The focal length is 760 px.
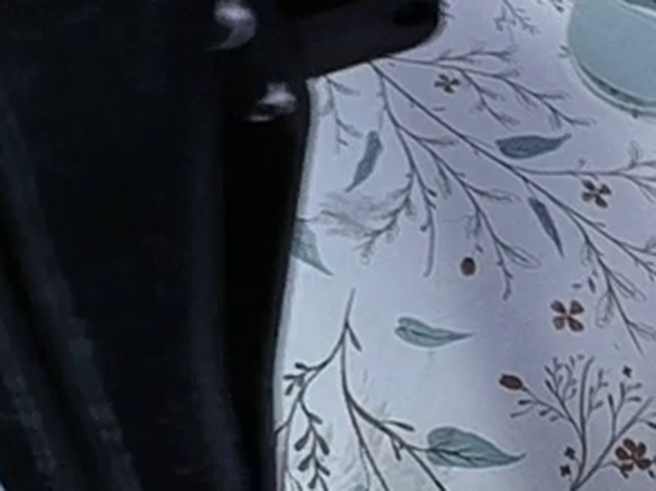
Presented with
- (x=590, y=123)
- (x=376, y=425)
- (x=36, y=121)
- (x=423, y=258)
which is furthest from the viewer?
(x=590, y=123)

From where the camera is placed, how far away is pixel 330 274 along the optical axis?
28.1 centimetres

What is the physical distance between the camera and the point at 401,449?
0.240 metres

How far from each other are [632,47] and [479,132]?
0.077 metres

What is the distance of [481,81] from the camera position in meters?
0.343

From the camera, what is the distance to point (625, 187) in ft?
0.999

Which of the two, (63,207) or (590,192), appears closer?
(63,207)

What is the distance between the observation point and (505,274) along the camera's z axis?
11.03 inches

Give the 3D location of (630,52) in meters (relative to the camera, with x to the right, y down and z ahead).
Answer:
(0.131, -0.082, 0.302)

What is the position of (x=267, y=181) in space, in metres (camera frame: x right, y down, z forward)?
(-0.008, -0.008, 0.096)

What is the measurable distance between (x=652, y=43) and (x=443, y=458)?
19.0 cm

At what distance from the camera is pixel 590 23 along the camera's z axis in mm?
313

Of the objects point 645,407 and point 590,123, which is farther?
point 590,123

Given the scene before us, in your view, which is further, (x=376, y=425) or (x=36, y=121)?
(x=376, y=425)

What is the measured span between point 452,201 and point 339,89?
0.079 m

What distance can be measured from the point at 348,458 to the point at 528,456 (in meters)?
0.059

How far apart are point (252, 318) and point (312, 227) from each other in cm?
20.5

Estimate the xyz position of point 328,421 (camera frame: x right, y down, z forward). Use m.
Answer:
(0.000, 0.058, 0.246)

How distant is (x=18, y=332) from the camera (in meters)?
0.058

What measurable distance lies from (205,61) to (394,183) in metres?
0.250

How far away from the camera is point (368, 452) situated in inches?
9.45

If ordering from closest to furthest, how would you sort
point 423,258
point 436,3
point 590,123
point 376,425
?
point 436,3 < point 376,425 < point 423,258 < point 590,123

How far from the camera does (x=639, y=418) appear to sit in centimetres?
24.4
